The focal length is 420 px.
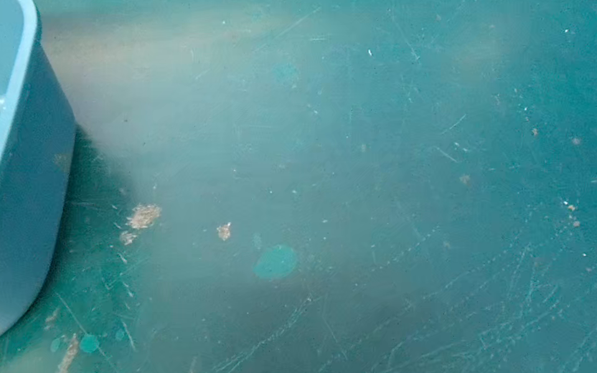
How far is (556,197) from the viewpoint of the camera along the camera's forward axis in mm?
205

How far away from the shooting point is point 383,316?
17.2cm

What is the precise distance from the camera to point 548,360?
166mm

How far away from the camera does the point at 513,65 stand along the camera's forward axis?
25.0 centimetres

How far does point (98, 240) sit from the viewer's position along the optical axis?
0.186 m

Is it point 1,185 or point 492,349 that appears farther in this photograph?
point 492,349

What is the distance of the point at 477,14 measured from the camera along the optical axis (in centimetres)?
27.2

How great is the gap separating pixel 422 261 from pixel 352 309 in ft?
0.122

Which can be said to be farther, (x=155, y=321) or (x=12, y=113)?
(x=155, y=321)

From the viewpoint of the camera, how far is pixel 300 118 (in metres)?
0.227

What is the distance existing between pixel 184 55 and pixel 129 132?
6.0 cm

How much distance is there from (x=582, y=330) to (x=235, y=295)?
0.138 metres

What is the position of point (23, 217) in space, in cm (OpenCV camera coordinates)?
(-10.7, 1.1, 15.1)

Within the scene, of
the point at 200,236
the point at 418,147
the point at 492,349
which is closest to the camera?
the point at 492,349

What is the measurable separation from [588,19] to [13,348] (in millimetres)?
342

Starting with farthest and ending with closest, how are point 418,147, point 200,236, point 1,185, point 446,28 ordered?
point 446,28
point 418,147
point 200,236
point 1,185

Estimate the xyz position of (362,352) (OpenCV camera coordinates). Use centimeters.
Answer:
(2.5, 6.2, 16.5)

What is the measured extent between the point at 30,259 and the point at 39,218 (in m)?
0.016

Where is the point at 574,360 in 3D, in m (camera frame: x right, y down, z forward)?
(0.103, 0.063, 0.166)

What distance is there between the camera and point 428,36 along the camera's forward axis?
261mm

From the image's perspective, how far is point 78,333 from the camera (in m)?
0.164

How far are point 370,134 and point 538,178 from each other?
0.261 feet

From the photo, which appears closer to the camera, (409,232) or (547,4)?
(409,232)
